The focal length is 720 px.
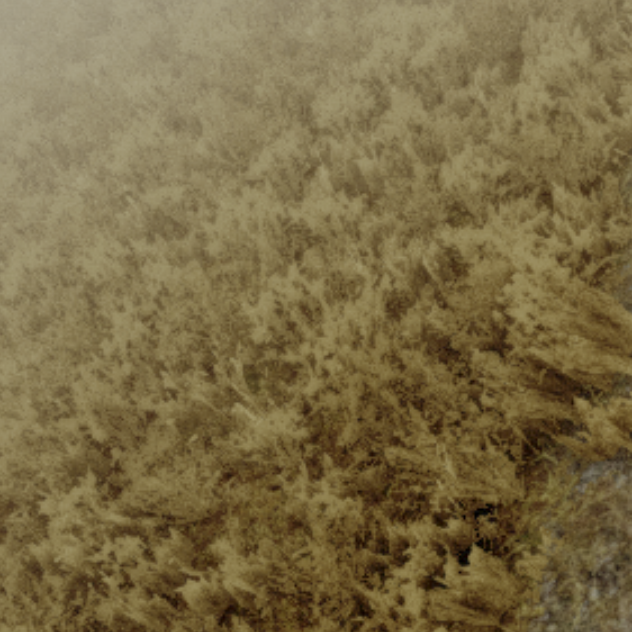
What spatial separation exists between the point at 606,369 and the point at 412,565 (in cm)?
133

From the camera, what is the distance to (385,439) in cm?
403

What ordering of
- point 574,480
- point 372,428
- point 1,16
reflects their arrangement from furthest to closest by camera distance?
point 1,16 → point 372,428 → point 574,480

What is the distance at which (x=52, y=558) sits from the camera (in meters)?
4.31

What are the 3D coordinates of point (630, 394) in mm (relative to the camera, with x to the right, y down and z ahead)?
(1399, 360, 3081)

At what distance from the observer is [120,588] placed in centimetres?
425

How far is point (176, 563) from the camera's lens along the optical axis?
13.3 ft

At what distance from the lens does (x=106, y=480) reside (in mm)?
4938

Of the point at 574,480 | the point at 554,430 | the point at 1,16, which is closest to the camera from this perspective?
the point at 574,480

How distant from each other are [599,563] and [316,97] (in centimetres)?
494

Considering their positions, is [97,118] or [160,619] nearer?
[160,619]

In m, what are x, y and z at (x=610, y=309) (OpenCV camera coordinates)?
(1.49, -0.01, 3.58)

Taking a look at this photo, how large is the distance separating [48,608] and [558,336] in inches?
121

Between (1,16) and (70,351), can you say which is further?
(1,16)

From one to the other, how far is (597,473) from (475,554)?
0.69 m

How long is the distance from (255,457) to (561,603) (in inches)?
79.6

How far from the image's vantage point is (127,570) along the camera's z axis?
13.3 ft

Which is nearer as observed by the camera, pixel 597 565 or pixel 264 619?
pixel 597 565

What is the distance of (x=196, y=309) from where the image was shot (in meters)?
4.93

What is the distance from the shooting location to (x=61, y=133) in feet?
25.0

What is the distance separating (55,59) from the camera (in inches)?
374

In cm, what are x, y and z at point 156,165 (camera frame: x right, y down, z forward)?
(-140, -127, 694)

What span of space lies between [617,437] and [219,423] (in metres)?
2.74
